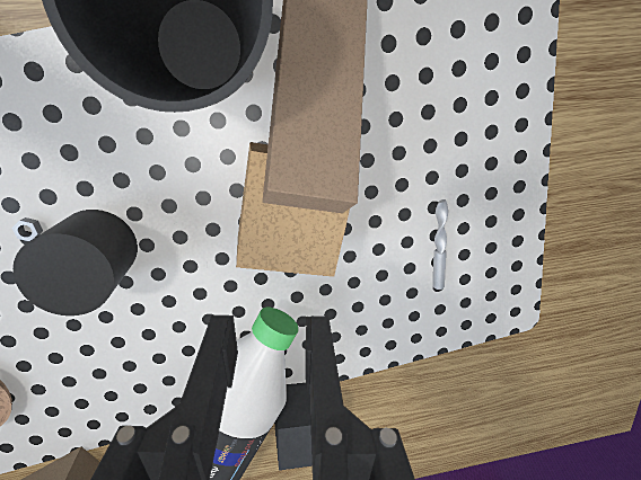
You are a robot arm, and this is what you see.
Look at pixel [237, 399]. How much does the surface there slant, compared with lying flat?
roughly 34 degrees

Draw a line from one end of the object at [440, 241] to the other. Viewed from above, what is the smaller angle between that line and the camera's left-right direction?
roughly 85 degrees

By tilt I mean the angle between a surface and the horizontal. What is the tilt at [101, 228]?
roughly 90 degrees

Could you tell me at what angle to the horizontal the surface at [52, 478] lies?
roughly 90 degrees

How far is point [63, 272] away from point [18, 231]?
roughly 6.1 centimeters

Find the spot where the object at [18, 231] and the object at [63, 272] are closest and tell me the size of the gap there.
roughly 0.8 centimeters

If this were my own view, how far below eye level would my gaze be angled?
roughly 66 degrees

